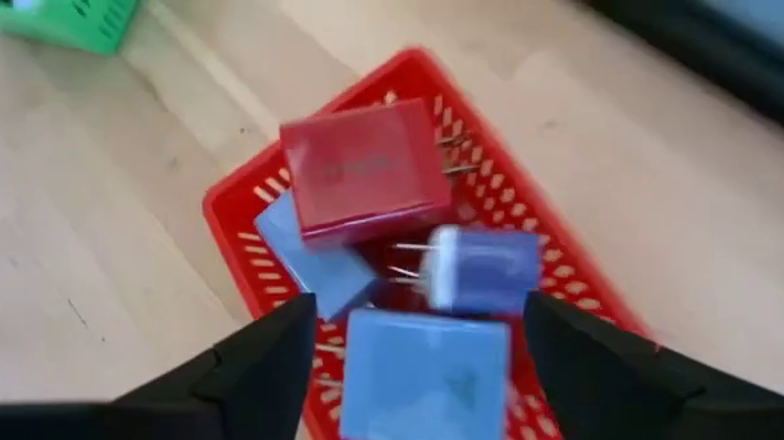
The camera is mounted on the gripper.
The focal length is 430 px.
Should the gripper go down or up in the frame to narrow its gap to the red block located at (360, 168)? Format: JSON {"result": "up"}
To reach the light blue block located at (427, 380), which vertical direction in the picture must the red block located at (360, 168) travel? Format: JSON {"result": "down"}
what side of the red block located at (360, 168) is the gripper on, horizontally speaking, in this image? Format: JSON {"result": "right"}
